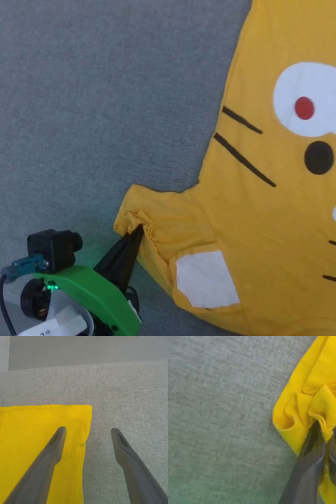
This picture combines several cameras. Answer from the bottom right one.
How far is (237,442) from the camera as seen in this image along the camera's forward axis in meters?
0.090

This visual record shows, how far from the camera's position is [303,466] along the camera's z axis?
0.073m

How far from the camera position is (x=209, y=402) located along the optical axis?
0.089 m

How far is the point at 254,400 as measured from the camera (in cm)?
8.9

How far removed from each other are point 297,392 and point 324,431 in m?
0.021

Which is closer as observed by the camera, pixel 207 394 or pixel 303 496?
pixel 303 496

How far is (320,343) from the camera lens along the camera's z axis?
0.287 feet

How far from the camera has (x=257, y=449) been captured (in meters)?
0.090

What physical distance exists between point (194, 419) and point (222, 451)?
0.017 m

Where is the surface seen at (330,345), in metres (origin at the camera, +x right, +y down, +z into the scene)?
(0.035, -0.035, 0.085)

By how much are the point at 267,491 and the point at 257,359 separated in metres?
0.058

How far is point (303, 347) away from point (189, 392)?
5.2 centimetres

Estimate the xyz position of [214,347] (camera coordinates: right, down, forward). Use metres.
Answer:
(-0.015, -0.030, 0.088)

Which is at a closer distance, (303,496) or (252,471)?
(303,496)

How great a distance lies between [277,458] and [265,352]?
0.047 meters

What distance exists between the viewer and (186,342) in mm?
88

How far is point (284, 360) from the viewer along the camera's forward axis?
0.089 m

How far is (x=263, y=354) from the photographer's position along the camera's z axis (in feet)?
0.291

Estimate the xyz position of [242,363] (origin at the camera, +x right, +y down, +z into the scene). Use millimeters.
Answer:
(-4, -24, 89)

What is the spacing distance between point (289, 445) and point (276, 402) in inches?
0.77
